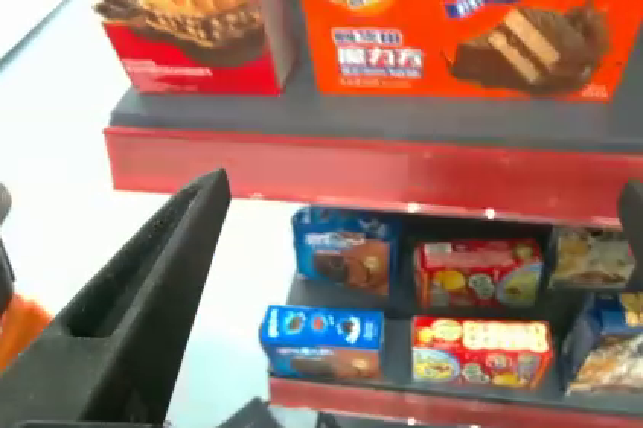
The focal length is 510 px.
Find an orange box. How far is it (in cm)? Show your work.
Position in the image: (460, 17)
Opposite edges: (307, 19), (642, 19)
Size in the image = 642 - 307 = 335 px
True size: about 16.4 cm
Distance from the camera = focal length * true size / size in the image = 510 * 16.4 / 335 = 25.0 cm
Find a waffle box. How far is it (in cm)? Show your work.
Position in the image: (189, 5)
Opposite edges: (99, 16), (284, 16)
Size in the image = 284 - 99 = 185 px
True size: about 9.7 cm
Distance from the camera = focal length * true size / size in the image = 510 * 9.7 / 185 = 26.7 cm
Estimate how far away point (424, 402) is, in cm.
58.3
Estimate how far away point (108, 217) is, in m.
1.420
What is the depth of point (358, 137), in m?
0.272
